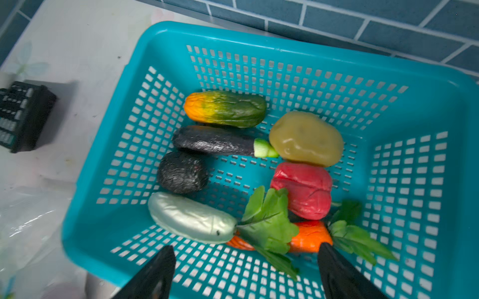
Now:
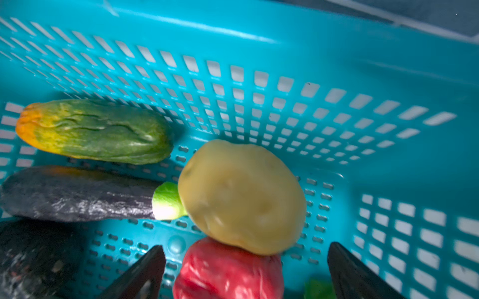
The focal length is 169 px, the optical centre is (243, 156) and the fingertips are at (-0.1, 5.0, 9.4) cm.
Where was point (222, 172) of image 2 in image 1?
[300, 123]
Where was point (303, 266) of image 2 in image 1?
[339, 192]
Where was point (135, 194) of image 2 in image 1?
[245, 140]
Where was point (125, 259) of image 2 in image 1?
[227, 185]
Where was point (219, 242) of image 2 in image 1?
[294, 161]
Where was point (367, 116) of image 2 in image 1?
[373, 90]
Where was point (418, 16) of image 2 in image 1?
[405, 51]
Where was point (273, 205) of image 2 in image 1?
[326, 141]
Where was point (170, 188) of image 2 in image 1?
[261, 139]
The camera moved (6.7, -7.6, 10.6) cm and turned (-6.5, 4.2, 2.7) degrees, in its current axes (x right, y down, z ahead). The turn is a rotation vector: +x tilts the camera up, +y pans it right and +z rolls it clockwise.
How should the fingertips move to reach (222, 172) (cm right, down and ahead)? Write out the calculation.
In image 1: (300, 123)
Lens distortion: small, but non-square pixels can throw off triangulation
Depth by eye ≈ 10.7 cm
Right of the camera = (x - centre x) * depth / focal length = (222 - 243) * 10.7 / 169 = -1.3 cm
Down from the camera = (y - centre y) * depth / focal length = (172 - 156) * 10.7 / 169 = 1.0 cm
Offset = (right, down, depth) - fingertips = (-1.3, 1.0, 10.7) - (-0.1, 5.0, 9.4) = (-1.2, -4.0, 1.3) cm
If I closed now, would that point be between the fingertips? no
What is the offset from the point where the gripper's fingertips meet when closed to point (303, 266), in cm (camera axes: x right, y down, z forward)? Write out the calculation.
In image 1: (339, 192)
Lens distortion: small
With the camera's turn undone = (339, 192) rotated by (6.5, -4.2, -2.7) degrees = (323, 167)
Parallax in y = 167 - 266 = -99 px
Pixels from centre = 167 - 156 = 11 px
Depth = (focal length * move down - pixels from centre * move ahead) / parallax = (169 * (-7.6) - 11 * 10.6) / (-99) = (-1284.4 - 116.6) / (-99) = -1401 / (-99) = 14.2 cm
Right of the camera ≈ 5.0 cm
Down from the camera ≈ 8.7 cm
Offset = (right, down, depth) - fingertips = (5.0, 8.7, 14.2) - (-0.1, 5.0, 9.4) = (5.1, 3.7, 4.8) cm
If I closed now, would that point be between the fingertips? no
